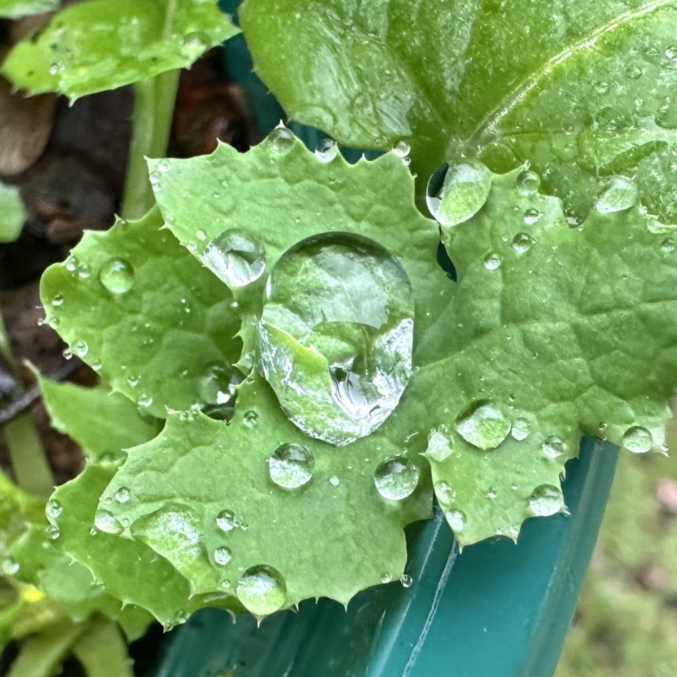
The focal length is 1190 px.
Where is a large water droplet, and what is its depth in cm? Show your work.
Position in the image: (337, 336)
Opposite edges: (335, 444), (339, 235)
Size in pixels = √((339 - 335)² + (444 - 235)²) = 209 px
Physical size ≈ 1.3 cm
Distance from the camera = focal length · physical size / size in pixels = 1190 · 1.3 / 209 = 7.4 cm
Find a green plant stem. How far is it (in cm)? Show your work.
Position in the image: (147, 138)
Opposite edges: (131, 218), (162, 73)
Size in pixels = √((162 - 131)² + (218 - 73)²) = 148 px
Physical size ≈ 1.2 cm
Distance from the camera = focal length · physical size / size in pixels = 1190 · 1.2 / 148 = 9.6 cm
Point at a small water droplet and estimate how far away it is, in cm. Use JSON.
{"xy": [457, 192], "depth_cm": 7.6}
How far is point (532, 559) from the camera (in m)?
0.078
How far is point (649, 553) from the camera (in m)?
0.128
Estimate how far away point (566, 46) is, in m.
0.078
